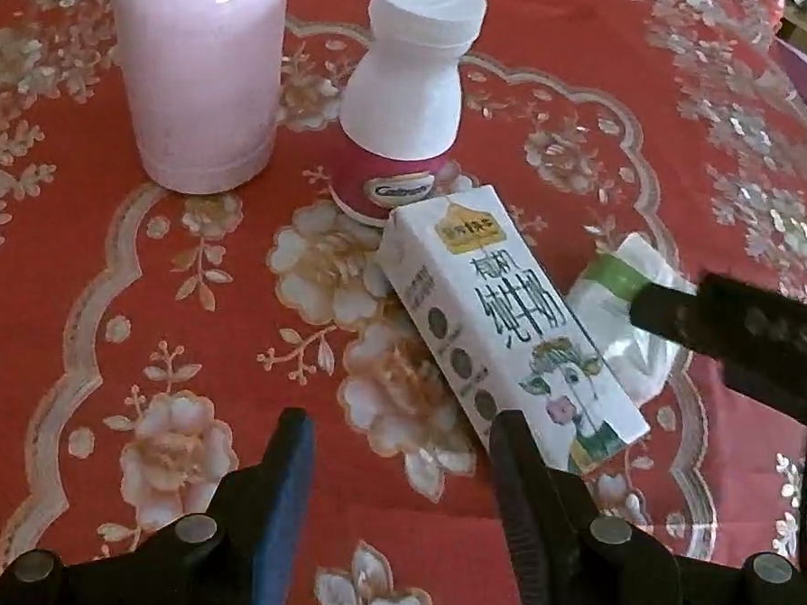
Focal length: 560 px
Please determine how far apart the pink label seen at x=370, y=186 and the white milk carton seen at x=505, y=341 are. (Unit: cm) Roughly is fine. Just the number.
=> 9
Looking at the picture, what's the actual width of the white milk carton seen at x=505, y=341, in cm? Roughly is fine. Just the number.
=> 5
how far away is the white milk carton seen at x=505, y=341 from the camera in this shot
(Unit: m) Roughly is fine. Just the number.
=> 0.18
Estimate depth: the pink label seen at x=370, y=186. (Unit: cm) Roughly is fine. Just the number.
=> 22
